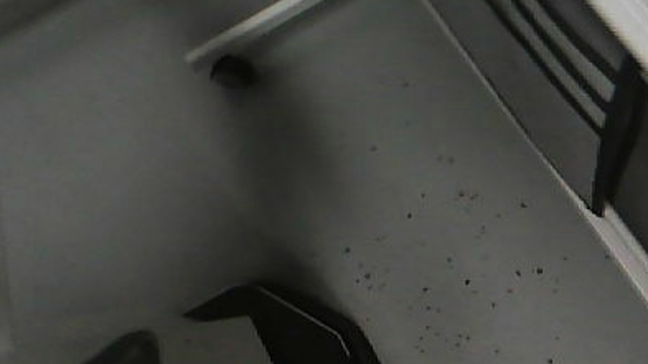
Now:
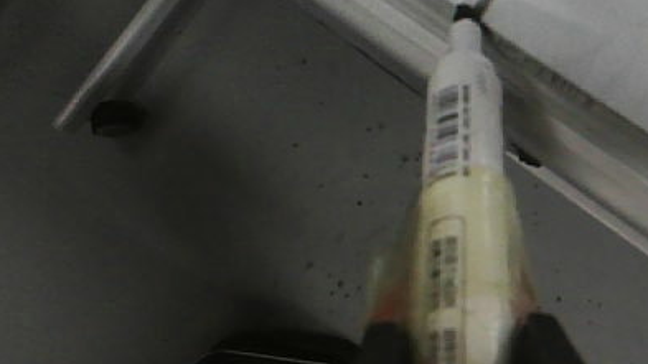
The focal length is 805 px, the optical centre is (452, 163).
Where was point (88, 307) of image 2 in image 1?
[147, 218]
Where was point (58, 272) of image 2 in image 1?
[134, 180]
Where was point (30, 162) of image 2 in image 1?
[147, 82]
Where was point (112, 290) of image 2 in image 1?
[173, 212]
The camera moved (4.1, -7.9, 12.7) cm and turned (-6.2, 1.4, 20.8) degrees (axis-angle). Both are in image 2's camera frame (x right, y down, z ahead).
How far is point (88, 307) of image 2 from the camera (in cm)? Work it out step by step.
Match in image 1: (147, 218)
Lens distortion: small
With the camera's turn undone = (147, 218) rotated by (6.2, -1.4, -20.8) degrees = (151, 241)
Shift in y = 241 - 307 = -66 px
Pixels from centre = 241 - 163 = 78 px
Depth = (focal length * move down - pixels from centre * move ahead) / shift = (805 * (-7.9) - 78 * 12.7) / (-66) = (-6359.5 - 990.6) / (-66) = -7350.1 / (-66) = 111.4 cm
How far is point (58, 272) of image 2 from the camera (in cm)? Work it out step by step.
Match in image 1: (134, 180)
Lens distortion: small
With the camera's turn undone = (134, 180) rotated by (6.2, -1.4, -20.8) degrees = (124, 211)
Shift in x = 124 - 58 = 66 px
Pixels from centre = 124 - 452 = -328 px
Depth = (focal length * move right - pixels from centre * move ahead) / shift = (805 * 4.1 - (-328) * 12.7) / 66 = (3300.5 - (-4165.6)) / 66 = 7466.1 / 66 = 113.1 cm
